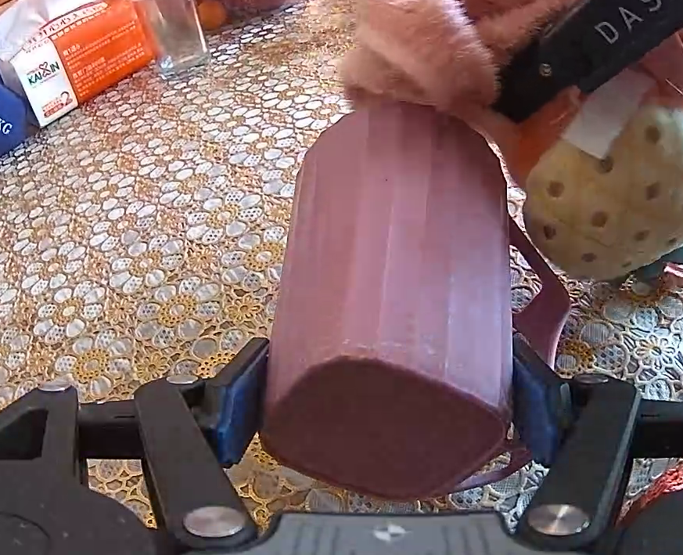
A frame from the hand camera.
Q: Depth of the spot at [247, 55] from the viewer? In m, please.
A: 0.466 m.
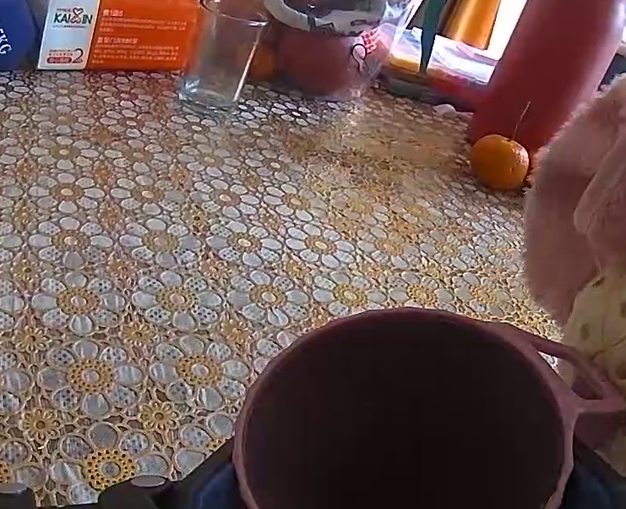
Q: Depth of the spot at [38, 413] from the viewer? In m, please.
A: 0.223 m.
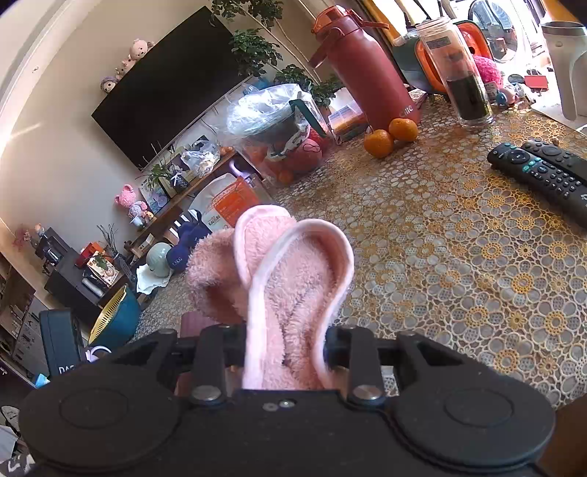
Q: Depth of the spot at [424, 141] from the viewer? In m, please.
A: 0.374 m.
